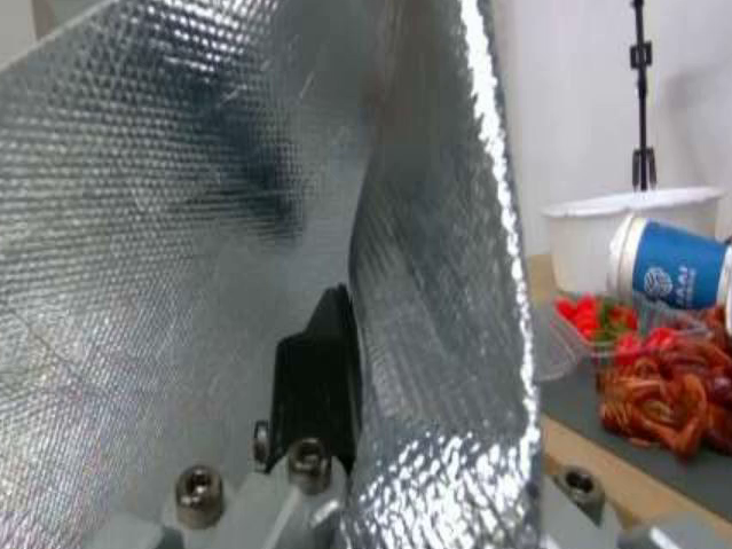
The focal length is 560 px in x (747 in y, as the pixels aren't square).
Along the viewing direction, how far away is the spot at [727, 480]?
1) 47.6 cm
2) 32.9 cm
2
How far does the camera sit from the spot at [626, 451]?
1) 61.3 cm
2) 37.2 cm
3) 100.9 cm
2
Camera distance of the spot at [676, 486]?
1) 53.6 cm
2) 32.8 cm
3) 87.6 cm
2
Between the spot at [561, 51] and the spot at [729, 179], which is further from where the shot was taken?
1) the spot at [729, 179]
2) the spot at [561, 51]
2
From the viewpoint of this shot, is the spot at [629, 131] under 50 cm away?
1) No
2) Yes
1
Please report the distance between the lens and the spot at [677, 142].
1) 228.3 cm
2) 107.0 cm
2
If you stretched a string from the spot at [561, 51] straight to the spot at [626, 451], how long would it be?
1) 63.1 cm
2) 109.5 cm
2
